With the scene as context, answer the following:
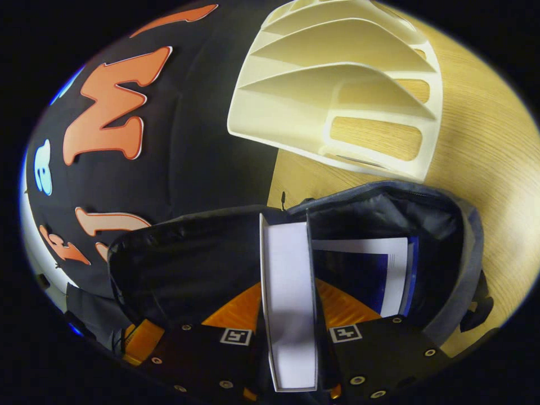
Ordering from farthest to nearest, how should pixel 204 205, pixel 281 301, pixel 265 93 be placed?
pixel 204 205, pixel 265 93, pixel 281 301

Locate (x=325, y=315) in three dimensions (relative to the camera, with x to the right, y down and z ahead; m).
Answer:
(0.030, 0.073, 0.080)

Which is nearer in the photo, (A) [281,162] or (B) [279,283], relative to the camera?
(B) [279,283]

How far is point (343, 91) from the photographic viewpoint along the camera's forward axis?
216mm

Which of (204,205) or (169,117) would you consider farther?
(204,205)

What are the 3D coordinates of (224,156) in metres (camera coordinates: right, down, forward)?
(-0.123, -0.140, 0.463)

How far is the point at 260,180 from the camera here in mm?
553

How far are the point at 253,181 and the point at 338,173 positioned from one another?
1.000ft

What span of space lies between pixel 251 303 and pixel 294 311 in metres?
0.029

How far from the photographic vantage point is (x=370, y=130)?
20.4cm

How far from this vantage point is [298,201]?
41.5cm

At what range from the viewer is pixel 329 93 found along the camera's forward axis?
9.35 inches

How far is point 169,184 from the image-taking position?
429mm

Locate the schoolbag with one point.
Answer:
[400,225]

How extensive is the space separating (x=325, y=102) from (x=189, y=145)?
0.333m

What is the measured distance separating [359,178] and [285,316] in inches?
9.09

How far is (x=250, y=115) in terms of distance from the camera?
0.253 m

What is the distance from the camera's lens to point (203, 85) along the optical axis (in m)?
0.329
